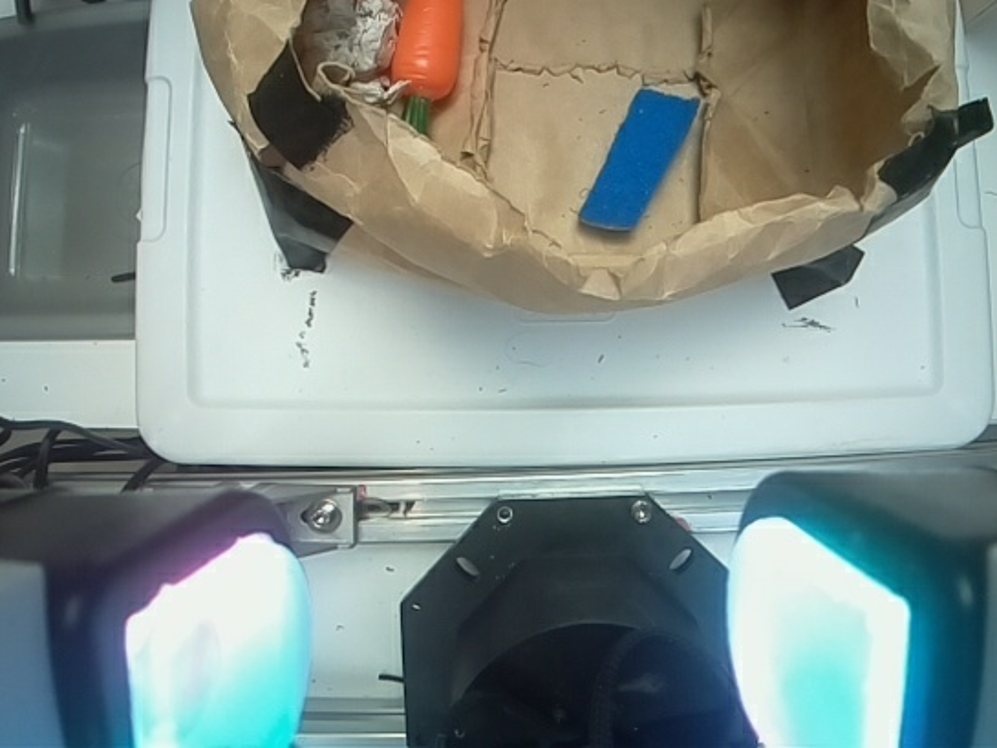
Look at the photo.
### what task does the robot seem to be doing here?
It looks like it's picking items from a paper bag or placing them into it, though one frame doesn't show which.

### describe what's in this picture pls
An open brown paper bag with black tape on its sides sits on a white plastic lid, with a toy carrot, a flat blue piece and a crumpled whitish item inside, and two brightly lit gripper fingers in the foreground.

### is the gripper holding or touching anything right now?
No, nothing

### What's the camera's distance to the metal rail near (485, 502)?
28.0 centimeters

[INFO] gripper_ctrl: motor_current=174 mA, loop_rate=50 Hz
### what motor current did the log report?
The log reported a motor current of 174 mA.

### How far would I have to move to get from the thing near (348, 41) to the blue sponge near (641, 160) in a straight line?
14.1 centimeters

